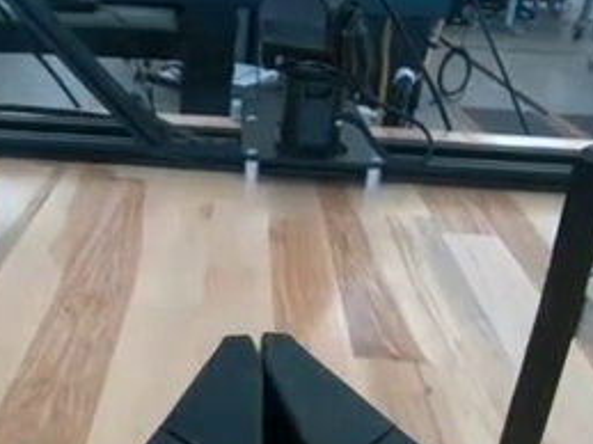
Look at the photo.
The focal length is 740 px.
For the spot at pixel [557, 401] and the spot at pixel [56, 44], which is farther from the camera? Answer: the spot at pixel [56, 44]
is the spot at pixel [340, 147] nearer to camera compared to the spot at pixel [575, 264]
Answer yes or no. Answer: no
How far away from the viewer does the spot at pixel [175, 353] sit in mm? Answer: 400 mm
Quick one: depth of the spot at pixel [491, 156] in mm? Answer: 729 mm
How far would I have to move to get from the spot at pixel [305, 14] to the spot at pixel [491, 156] in a straight line in mm? Answer: 238 mm
For this image, determine the depth of the spot at pixel [305, 14]. I need it in mm. Answer: 599 mm
Taking depth into account, what's the distance between the spot at pixel [575, 264] and the spot at pixel [175, 353] in mm? Answer: 261 mm
